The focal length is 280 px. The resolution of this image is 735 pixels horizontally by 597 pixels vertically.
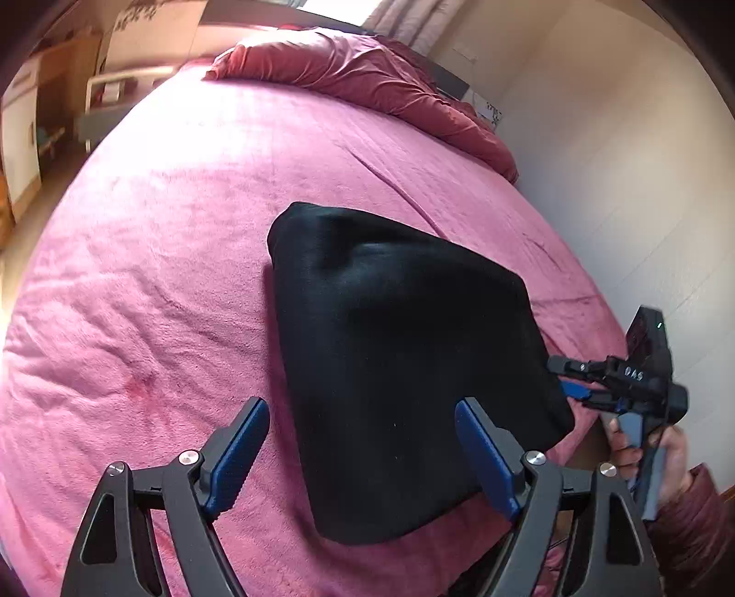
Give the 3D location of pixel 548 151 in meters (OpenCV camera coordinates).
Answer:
(1.411, -1.279, 1.490)

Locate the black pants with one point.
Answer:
[404, 358]

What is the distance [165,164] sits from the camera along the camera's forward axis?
257 millimetres

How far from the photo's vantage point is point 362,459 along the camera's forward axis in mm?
134

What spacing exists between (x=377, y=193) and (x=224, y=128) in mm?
292

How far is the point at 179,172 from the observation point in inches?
10.13

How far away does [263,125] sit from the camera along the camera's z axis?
1.344 feet

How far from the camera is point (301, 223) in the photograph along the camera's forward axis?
19.7 cm

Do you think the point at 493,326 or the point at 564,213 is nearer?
the point at 493,326

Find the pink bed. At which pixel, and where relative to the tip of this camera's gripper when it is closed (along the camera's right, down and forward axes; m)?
(184,276), offset (-0.144, -0.071, 0.065)

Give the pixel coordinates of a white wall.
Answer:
[620,161]

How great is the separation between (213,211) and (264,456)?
23.1 centimetres

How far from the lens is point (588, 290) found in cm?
78.7

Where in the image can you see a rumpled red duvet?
(368, 78)

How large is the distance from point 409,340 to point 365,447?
0.263 ft

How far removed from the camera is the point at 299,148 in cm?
39.1

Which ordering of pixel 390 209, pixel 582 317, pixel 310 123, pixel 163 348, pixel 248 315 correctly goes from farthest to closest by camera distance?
pixel 582 317
pixel 310 123
pixel 390 209
pixel 248 315
pixel 163 348

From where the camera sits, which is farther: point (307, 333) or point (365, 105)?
point (365, 105)

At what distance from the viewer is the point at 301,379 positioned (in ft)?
0.504

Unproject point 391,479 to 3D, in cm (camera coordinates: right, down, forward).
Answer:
(1.6, 8.4, 13.3)

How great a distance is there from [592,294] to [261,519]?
1.169m
